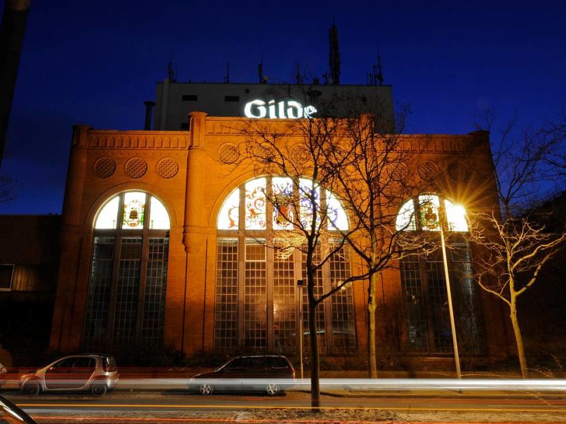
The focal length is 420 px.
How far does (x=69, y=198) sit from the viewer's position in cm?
2449

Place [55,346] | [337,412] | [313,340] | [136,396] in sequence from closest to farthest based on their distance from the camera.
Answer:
[337,412]
[313,340]
[136,396]
[55,346]

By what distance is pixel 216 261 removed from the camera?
79.9 ft

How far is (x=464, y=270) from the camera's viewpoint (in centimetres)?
2478

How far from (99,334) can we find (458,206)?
2198cm

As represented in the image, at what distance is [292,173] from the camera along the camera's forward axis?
74.2 ft

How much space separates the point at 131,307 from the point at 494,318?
20.6 m

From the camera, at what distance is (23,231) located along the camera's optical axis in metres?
26.1

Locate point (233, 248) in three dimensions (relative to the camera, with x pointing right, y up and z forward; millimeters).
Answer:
(-2936, -2150, 24892)

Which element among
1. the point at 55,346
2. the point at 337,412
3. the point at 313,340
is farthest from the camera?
the point at 55,346

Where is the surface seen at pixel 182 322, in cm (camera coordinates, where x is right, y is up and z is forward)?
(-551, -605, 2291)

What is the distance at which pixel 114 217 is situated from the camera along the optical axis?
25.1 meters

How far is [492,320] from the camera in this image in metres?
23.5

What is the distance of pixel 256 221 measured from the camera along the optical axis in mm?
25291

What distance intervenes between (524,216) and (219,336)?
1810cm

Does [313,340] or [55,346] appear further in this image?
[55,346]

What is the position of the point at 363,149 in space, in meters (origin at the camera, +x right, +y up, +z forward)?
(3.60, 2.79, 18.59)

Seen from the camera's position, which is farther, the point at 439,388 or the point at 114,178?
the point at 114,178

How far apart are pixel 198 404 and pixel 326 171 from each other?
32.7ft

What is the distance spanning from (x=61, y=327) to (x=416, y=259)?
809 inches

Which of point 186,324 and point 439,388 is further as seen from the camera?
point 186,324

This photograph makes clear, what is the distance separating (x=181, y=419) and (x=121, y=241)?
17.4 metres

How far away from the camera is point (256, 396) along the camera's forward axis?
1566cm
